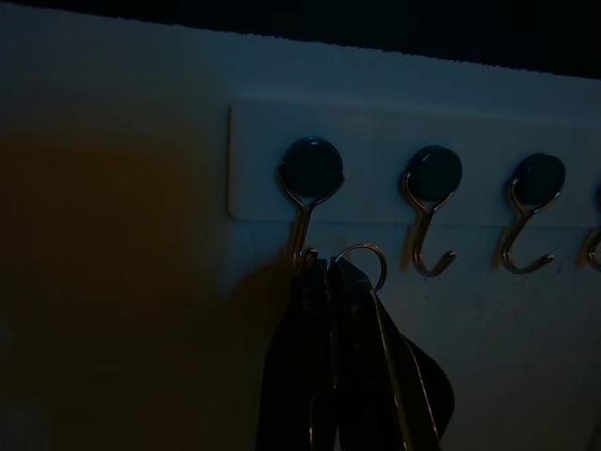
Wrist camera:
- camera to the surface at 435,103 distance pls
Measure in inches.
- ~4.3 in
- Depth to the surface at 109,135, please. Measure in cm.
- ~9.3 cm
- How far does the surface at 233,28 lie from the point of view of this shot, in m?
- ~0.091 m
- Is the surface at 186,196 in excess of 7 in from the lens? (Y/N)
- N
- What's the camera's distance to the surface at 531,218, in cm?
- ~13.2 cm
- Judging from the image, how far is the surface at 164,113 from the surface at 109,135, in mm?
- ~15 mm
